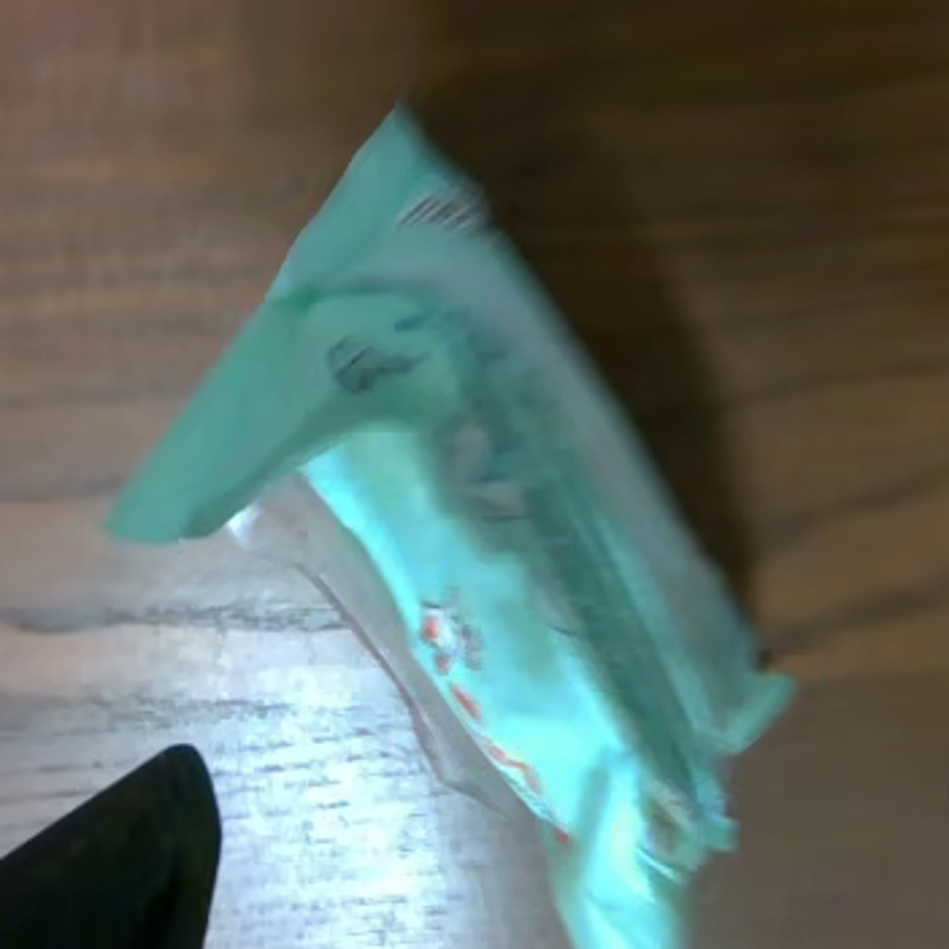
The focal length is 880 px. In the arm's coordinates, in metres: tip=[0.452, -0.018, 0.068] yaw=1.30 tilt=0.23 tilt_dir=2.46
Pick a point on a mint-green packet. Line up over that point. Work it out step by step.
Mint-green packet: at (401, 382)
Spot straight below the gripper: (523, 579)
Error right in the image ~ -0.020 m
Error up in the image ~ 0.040 m
Image right, in the arm's axes = (cos(yaw), sin(yaw)) = (cos(1.30), sin(1.30)) = (0.267, 0.964)
Image up, in the arm's axes = (-sin(yaw), cos(yaw)) = (-0.964, 0.267)
Move = error right * image right + error up * image up = -0.020 * (0.267, 0.964) + 0.040 * (-0.964, 0.267) = (-0.044, -0.009) m
Target = tip + move = (0.452, -0.018) + (-0.044, -0.009) = (0.408, -0.027) m
Distance to move = sqrt((-0.044)**2 + (-0.009)**2) = 0.045 m
Lined up before moving (within 0.02 m)? 0.045 >= 0.02, so no
